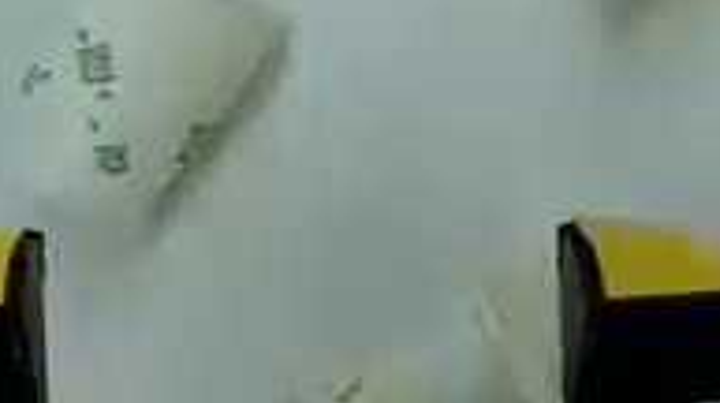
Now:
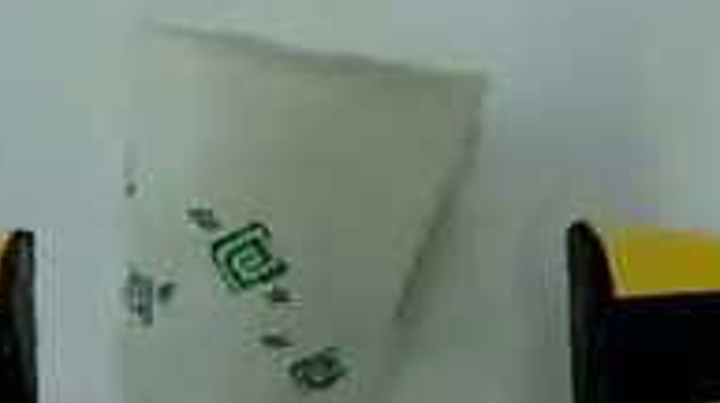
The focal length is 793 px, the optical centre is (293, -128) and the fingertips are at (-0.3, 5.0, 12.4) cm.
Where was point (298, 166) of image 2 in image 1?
[145, 22]
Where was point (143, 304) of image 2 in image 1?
[29, 82]
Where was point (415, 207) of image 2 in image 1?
[212, 78]
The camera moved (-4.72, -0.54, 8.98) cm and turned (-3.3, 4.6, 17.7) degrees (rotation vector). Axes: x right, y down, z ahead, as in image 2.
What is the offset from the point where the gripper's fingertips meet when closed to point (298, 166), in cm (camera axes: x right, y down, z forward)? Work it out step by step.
In image 1: (145, 22)
Lens distortion: small
Without the rotation = (145, 22) rotated by (3.3, -4.6, -17.7) degrees = (127, 26)
Disparity in x = 127 − 298 = -171 px
Pixels from centre = 127 − 293 = -166 px
Depth = (focal length × move right − pixels from centre × move ahead) / disparity = (793 × (-4.72) − (-166) × 8.98) / (-171) = (-3742.96 − (-1490.68)) / (-171) = -2252.28 / (-171) = 13.2 cm
Right of the camera ≈ 0.1 cm
Down from the camera ≈ 5.1 cm
Offset = (right, down, depth) − fingertips = (0.1, 5.1, 13.2) − (-0.3, 5.0, 12.4) = (0.4, 0.1, 0.8) cm
Between the fingers? maybe
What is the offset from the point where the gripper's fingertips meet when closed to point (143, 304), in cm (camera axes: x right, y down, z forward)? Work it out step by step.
In image 1: (29, 82)
Lens distortion: too large to triangulate
Estimated depth ≈ 13.4 cm
Right of the camera ≈ -2.9 cm
Down from the camera ≈ 8.3 cm
Offset = (right, down, depth) − fingertips = (-2.9, 8.3, 13.4) − (-0.3, 5.0, 12.4) = (-2.6, 3.3, 1.0) cm
Between the fingers? no
